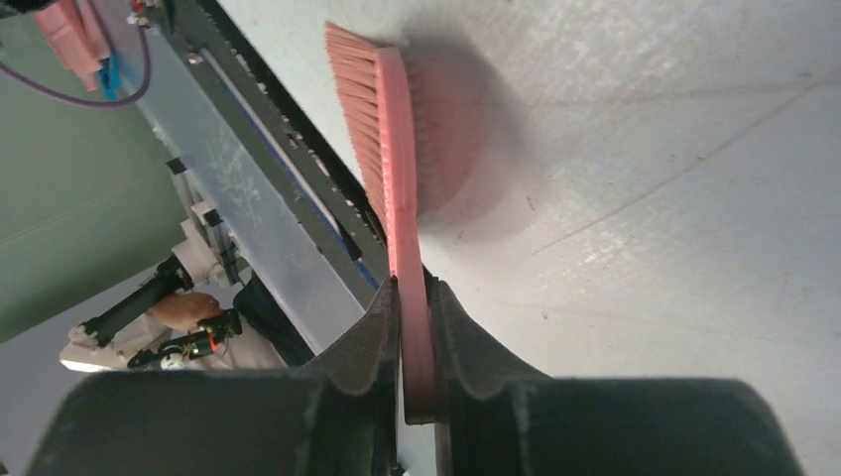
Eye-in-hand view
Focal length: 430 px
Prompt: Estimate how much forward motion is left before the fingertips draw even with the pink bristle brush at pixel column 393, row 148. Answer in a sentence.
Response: Only counting the approach direction, the pink bristle brush at pixel column 393, row 148 is forward of the fingertip plane by 0.049 m.

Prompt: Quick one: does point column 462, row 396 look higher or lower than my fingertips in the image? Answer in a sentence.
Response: Point column 462, row 396 is lower in the image.

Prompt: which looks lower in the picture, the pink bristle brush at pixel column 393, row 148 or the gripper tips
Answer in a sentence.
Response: The gripper tips are lower in the picture.

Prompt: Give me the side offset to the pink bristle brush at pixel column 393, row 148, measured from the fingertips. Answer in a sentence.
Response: The left-right offset of the pink bristle brush at pixel column 393, row 148 with respect to the end effector is 0.010 m left.

